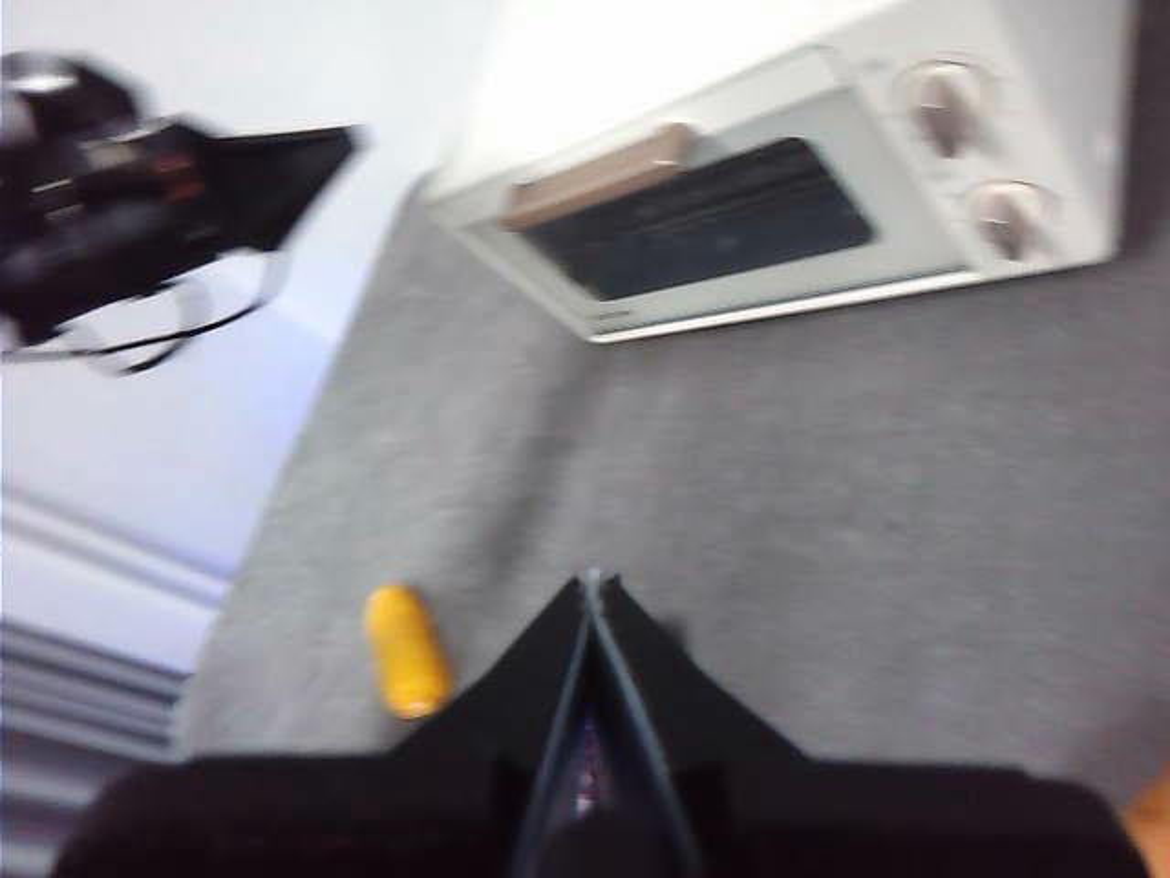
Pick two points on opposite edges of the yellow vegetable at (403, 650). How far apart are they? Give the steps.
Actual span ≈ 4.9 cm
Edge pixels: (374, 658), (438, 643)
Span in pixels = √((438 − 374)² + (658 − 643)²) = 66 px
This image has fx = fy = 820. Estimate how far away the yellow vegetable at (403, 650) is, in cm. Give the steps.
Depth = focal length × actual span ÷ span in pixels = 820 × 4.9 ÷ 66 = 60.9 cm
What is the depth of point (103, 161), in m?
0.376
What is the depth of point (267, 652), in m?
0.825
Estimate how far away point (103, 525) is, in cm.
145.3
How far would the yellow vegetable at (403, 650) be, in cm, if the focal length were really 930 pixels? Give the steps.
Depth = focal length × actual span ÷ span in pixels = 930 × 4.9 ÷ 66 = 69.0 cm
